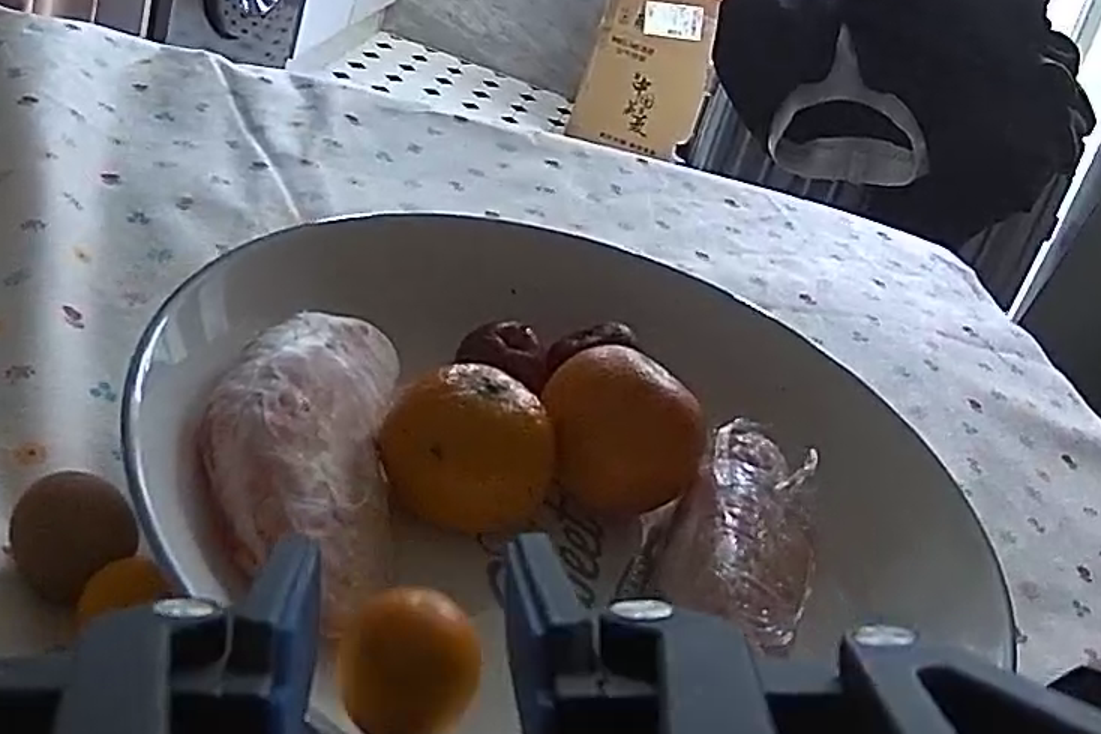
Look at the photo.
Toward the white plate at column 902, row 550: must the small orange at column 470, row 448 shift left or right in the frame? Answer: right
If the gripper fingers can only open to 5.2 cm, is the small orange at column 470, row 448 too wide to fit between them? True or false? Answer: False
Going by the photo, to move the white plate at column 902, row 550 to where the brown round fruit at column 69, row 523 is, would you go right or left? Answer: left
